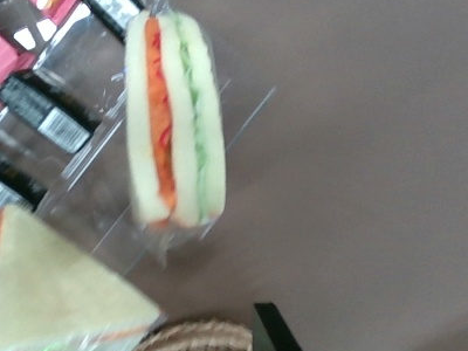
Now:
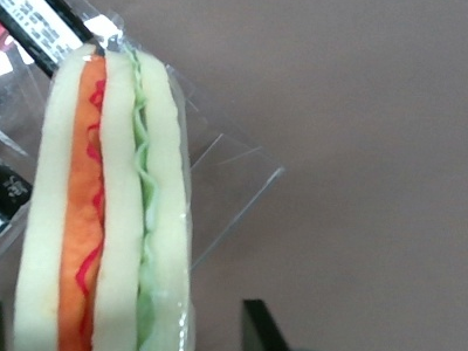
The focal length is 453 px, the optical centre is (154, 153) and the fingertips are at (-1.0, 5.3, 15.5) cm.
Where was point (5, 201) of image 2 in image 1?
[87, 123]
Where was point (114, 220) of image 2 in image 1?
[176, 111]
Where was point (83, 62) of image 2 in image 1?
[144, 22]
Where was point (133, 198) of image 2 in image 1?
[186, 99]
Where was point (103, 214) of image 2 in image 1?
[170, 108]
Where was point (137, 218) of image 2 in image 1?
[190, 109]
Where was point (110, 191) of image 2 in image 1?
[172, 96]
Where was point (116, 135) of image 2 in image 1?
[171, 64]
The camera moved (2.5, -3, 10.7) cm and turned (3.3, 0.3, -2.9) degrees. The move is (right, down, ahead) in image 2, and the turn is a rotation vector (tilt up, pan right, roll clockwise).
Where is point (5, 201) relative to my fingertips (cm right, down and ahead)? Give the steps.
Same point in image 1: (87, 123)
Lens distortion: small
With the camera's turn undone = (87, 123) rotated by (-3.3, -0.3, 2.9) degrees = (86, 146)
Parallax in x = 86 - 5 = 81 px
Pixels from centre = 86 - 154 = -68 px
Depth = (focal length * move right - pixels from centre * move ahead) / parallax = (453 * 2.5 - (-68) * 10.7) / 81 = (1132.5 - (-727.6)) / 81 = 1860.1 / 81 = 23.0 cm
Right of the camera = (x - centre x) * depth / focal length = (5 - 154) * 23.0 / 453 = -7.6 cm
Down from the camera = (y - centre y) * depth / focal length = (201 - 153) * 23.0 / 453 = 2.4 cm
Offset = (right, down, depth) - fingertips = (-7.6, 2.4, 23.0) - (-1.0, 5.3, 15.5) = (-6.6, -2.9, 7.5) cm
If I closed now, would that point be between the fingertips? no
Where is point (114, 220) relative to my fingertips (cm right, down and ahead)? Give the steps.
Same point in image 1: (176, 111)
Lens distortion: small
With the camera's turn undone = (176, 111) rotated by (-3.3, -0.3, 2.9) degrees = (175, 138)
Parallax in y = 138 - 220 = -82 px
Pixels from centre = 138 - 153 = -15 px
Depth = (focal length * move down - pixels from centre * move ahead) / parallax = (453 * (-3) - (-15) * 10.7) / (-82) = (-1359 - (-160.5)) / (-82) = -1198.5 / (-82) = 14.6 cm
Right of the camera = (x - centre x) * depth / focal length = (114 - 154) * 14.6 / 453 = -1.3 cm
Down from the camera = (y - centre y) * depth / focal length = (220 - 153) * 14.6 / 453 = 2.2 cm
Offset = (right, down, depth) - fingertips = (-1.3, 2.2, 14.6) - (-1.0, 5.3, 15.5) = (-0.3, -3.1, -0.9) cm
If I closed now, would that point be between the fingertips? no
